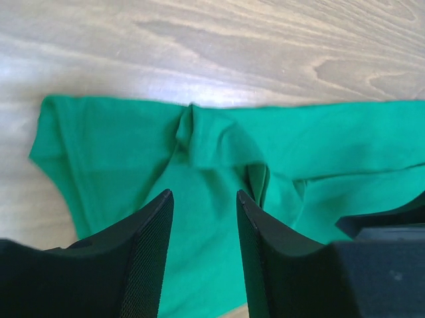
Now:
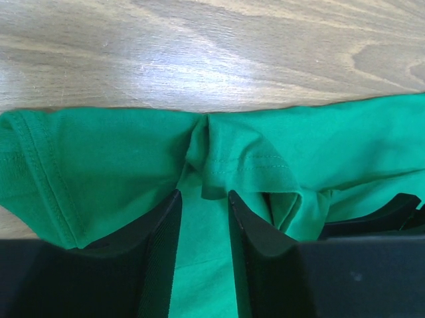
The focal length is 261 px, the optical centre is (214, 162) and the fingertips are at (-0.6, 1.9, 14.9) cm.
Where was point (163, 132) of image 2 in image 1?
[159, 117]
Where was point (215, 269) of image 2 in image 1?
[203, 241]
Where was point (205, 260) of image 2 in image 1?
[194, 231]
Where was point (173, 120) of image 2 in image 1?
[166, 107]
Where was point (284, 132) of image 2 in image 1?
[257, 124]
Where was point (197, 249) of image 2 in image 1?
[187, 219]
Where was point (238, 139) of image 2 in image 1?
[216, 123]
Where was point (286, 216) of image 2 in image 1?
[262, 191]
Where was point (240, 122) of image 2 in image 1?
[218, 112]
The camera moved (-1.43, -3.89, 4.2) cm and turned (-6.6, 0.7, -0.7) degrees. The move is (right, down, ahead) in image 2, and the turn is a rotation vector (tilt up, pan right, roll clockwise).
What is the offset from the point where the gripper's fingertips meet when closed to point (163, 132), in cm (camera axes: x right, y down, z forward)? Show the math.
Same point in image 1: (159, 117)
Lens distortion: small
Corrected for the turn = (159, 117) rotated by (6.6, -0.7, 0.7) degrees = (155, 84)
Disparity in y = 84 - 132 = -48 px
Pixels from centre = 84 - 162 = -78 px
Depth = (focal length * move down - pixels from centre * move ahead) / disparity = (261 * (-3.89) - (-78) * 4.2) / (-48) = (-1015.29 - (-327.6)) / (-48) = -687.69 / (-48) = 14.3 cm
Right of the camera = (x - centre x) * depth / focal length = (163 - 214) * 14.3 / 261 = -2.8 cm
Down from the camera = (y - centre y) * depth / focal length = (132 - 162) * 14.3 / 261 = -1.6 cm
From the fingertips = (right, down, depth) - fingertips = (-2.8, -1.6, 14.3) - (-0.6, 1.9, 14.9) = (-2.2, -3.5, -0.6) cm
Is that point where the fingertips would close? no
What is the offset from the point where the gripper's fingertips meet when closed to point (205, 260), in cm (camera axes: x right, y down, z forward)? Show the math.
Same point in image 1: (194, 231)
Lens distortion: small
Corrected for the turn = (194, 231) rotated by (6.6, -0.7, 0.7) degrees = (191, 199)
Disparity in y = 199 - 260 = -61 px
Pixels from centre = 199 - 162 = 37 px
Depth = (focal length * move down - pixels from centre * move ahead) / disparity = (261 * (-3.89) - 37 * 4.2) / (-61) = (-1015.29 - 155.4) / (-61) = -1170.69 / (-61) = 19.2 cm
Right of the camera = (x - centre x) * depth / focal length = (205 - 214) * 19.2 / 261 = -0.7 cm
Down from the camera = (y - centre y) * depth / focal length = (260 - 162) * 19.2 / 261 = 7.2 cm
From the fingertips = (right, down, depth) - fingertips = (-0.7, 7.2, 19.2) - (-0.6, 1.9, 14.9) = (-0.1, 5.3, 4.3) cm
Is that point where the fingertips would close? no
